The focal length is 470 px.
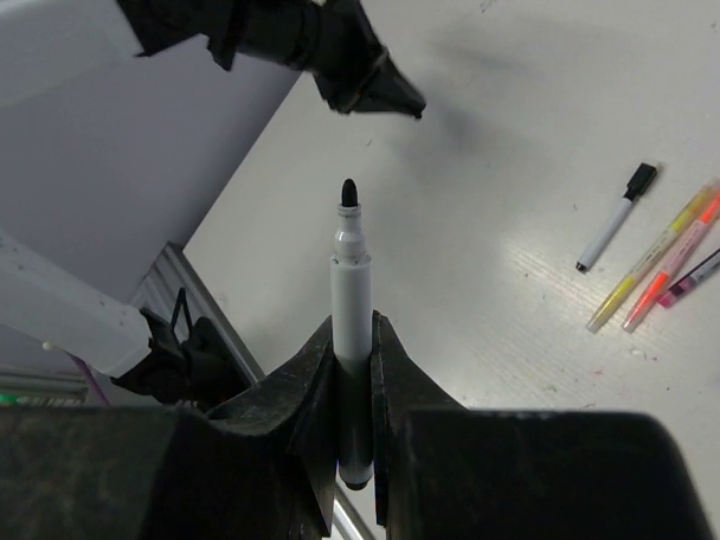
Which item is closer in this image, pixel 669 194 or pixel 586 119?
pixel 669 194

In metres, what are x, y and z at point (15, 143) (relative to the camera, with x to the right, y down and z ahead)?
(-0.442, -0.162, 0.605)

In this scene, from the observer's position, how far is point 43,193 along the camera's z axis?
653 millimetres

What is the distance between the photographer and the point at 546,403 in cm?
38.4

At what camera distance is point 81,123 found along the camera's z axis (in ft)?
2.087

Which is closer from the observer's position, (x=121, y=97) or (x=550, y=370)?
(x=550, y=370)

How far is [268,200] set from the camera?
0.686 meters

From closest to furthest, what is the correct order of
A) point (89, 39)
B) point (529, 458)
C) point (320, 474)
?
point (529, 458) < point (320, 474) < point (89, 39)

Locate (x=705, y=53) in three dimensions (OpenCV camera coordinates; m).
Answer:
(0.300, -0.188, 0.390)

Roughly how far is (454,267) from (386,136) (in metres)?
0.207

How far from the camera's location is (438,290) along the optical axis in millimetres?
475

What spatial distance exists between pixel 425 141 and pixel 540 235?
18.9 centimetres

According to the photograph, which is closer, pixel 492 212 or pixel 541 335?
pixel 541 335

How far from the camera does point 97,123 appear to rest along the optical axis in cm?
64.7

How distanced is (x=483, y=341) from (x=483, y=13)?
0.396 metres

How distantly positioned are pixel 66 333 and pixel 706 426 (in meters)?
0.528

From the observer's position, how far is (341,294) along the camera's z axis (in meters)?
0.102

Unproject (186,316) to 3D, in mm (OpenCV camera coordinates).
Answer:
(-261, 70, 708)

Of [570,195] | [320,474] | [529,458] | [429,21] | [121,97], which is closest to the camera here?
[529,458]

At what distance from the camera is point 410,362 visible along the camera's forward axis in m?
0.103

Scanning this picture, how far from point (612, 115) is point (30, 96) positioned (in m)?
0.469

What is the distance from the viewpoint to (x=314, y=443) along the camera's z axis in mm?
82

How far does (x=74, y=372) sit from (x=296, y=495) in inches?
36.07
